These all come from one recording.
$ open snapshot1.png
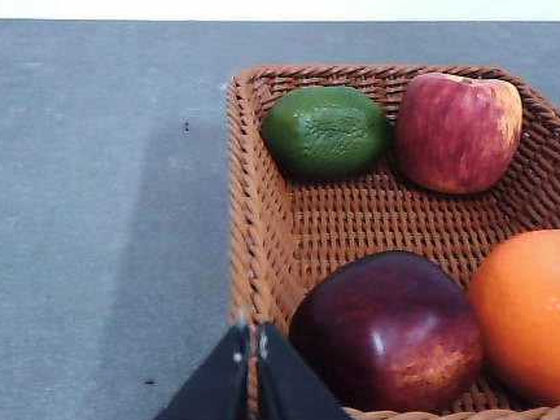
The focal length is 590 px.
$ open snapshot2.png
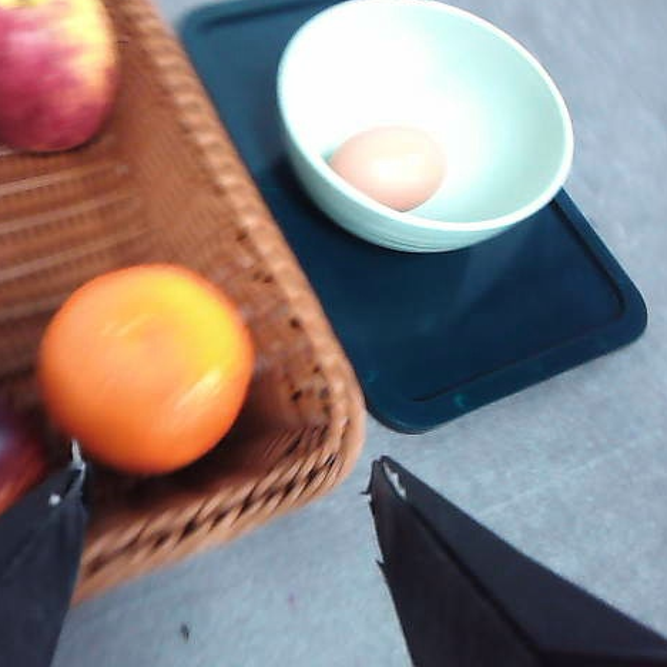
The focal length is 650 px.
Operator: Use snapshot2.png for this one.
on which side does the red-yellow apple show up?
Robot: left
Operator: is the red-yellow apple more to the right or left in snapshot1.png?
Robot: right
